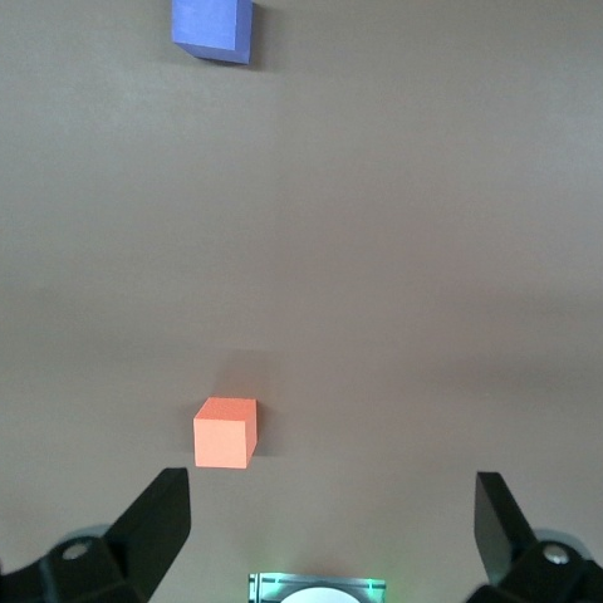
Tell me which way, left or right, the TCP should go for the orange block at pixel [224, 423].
left
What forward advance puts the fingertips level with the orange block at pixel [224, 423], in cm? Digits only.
38.4
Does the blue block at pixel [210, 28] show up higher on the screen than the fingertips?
yes
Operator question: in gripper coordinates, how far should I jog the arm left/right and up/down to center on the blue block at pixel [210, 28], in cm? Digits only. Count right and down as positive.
-13.4, -28.2
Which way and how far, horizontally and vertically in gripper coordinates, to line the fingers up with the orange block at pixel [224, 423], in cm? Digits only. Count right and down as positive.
-15.2, 12.4
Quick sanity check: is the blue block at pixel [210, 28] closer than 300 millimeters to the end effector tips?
no
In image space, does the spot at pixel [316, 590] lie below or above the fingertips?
below
